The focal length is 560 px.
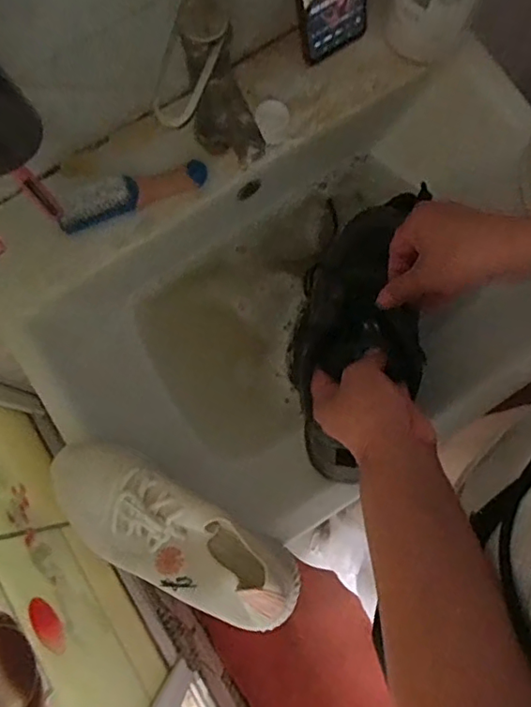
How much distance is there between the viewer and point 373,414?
391mm

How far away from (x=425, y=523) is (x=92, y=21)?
18.77 inches

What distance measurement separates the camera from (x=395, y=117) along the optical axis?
25.89 inches

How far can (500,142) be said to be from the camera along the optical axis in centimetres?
66.6

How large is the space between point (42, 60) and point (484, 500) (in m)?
0.51

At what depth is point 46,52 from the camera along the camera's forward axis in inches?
18.83

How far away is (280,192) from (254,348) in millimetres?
204

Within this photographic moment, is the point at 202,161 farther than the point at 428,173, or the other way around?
the point at 428,173

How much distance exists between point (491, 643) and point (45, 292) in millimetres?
503

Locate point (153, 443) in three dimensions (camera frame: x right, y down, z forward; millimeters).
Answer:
(-131, 106, 648)

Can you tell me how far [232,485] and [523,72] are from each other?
3.274 ft

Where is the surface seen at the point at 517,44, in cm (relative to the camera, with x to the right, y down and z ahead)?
(47.2, -57.9, 104.2)

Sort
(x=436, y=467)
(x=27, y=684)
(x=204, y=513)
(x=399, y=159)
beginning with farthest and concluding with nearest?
(x=399, y=159) > (x=27, y=684) > (x=204, y=513) > (x=436, y=467)

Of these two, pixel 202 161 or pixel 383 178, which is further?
pixel 383 178

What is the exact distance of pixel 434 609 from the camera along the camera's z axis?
295mm

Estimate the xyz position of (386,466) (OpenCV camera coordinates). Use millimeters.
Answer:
(79, 74, 361)

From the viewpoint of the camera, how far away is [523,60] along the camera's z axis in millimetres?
1071

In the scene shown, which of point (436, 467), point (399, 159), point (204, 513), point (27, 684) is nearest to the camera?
point (436, 467)

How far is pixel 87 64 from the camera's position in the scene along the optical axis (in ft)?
1.69

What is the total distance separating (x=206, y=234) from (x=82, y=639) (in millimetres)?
580

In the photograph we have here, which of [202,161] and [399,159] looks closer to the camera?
[202,161]

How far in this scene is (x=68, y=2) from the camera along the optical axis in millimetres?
444

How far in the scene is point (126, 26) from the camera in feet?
1.65
